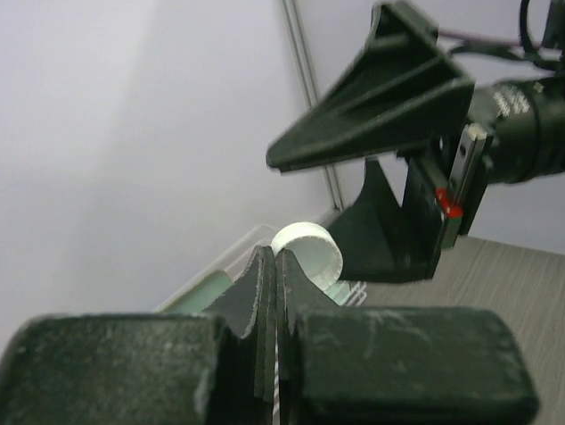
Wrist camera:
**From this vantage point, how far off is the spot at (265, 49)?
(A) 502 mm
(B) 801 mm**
(B)

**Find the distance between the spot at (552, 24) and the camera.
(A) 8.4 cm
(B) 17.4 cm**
(B)

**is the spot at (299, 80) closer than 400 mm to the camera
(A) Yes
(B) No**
(B)

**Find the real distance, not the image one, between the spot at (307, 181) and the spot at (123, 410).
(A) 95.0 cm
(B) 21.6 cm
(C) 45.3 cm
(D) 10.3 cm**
(A)

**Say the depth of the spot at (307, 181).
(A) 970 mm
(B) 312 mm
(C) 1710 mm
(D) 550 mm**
(A)

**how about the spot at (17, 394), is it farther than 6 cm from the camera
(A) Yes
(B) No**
(B)

